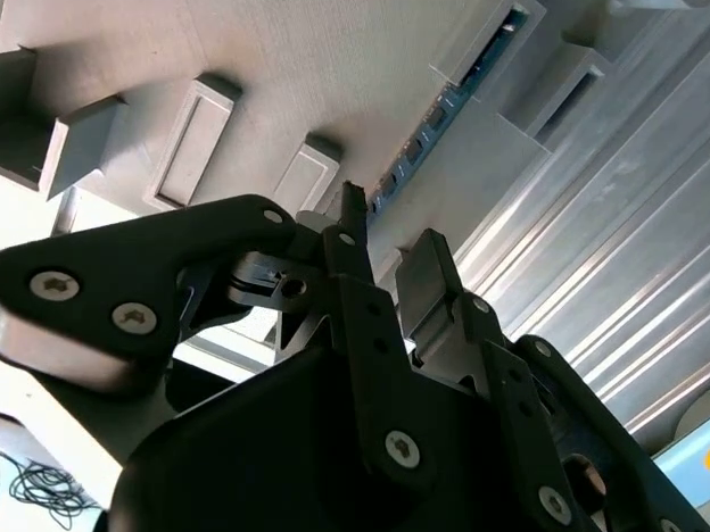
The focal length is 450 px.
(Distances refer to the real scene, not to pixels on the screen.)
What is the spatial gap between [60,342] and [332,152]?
5.64 inches

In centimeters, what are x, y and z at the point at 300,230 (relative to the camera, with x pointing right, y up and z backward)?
(-1.4, 1.0, -12.0)

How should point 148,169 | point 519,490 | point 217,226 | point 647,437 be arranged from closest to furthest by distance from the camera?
point 519,490
point 217,226
point 148,169
point 647,437

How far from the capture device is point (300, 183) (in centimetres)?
19.1

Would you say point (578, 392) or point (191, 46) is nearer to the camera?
point (578, 392)

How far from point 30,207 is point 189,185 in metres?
0.087

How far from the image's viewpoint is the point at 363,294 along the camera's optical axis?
9.7 centimetres

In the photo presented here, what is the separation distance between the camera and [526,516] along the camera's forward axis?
0.065 metres

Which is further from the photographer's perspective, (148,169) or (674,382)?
(674,382)

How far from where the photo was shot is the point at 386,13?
0.166 m

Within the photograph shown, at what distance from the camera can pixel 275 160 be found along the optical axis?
0.195 meters

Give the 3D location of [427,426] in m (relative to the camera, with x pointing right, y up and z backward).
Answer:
(0.012, -0.027, -0.076)

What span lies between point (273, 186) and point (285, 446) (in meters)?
0.151

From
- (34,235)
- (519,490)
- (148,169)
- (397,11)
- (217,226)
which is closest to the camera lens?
(519,490)

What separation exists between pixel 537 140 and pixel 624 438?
11.5cm

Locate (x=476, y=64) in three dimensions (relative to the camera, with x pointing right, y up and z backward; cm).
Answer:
(4.2, 7.1, -15.6)

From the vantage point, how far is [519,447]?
7.6 centimetres

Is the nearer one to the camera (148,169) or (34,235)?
(148,169)

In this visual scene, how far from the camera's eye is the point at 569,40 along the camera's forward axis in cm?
17.3

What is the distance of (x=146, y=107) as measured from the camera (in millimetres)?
182

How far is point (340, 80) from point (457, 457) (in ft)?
0.489

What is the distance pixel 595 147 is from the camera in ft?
0.657

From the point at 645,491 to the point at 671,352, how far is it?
225mm
